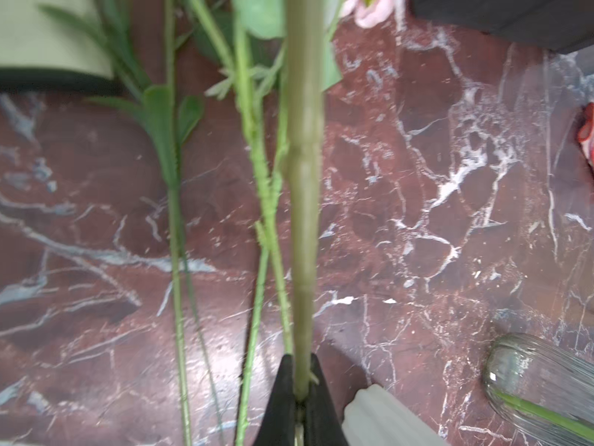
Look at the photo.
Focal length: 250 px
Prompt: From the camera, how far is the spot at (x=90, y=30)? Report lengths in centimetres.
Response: 10.9 centimetres

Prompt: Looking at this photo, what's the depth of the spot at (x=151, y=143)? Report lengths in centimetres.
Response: 14.1 centimetres

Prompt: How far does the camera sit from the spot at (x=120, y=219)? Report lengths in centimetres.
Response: 13.6 centimetres

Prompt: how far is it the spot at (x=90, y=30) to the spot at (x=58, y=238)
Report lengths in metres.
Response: 0.092 metres

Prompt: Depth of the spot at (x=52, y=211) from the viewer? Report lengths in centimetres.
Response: 12.4 centimetres

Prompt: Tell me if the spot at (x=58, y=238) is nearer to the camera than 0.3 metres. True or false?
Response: true

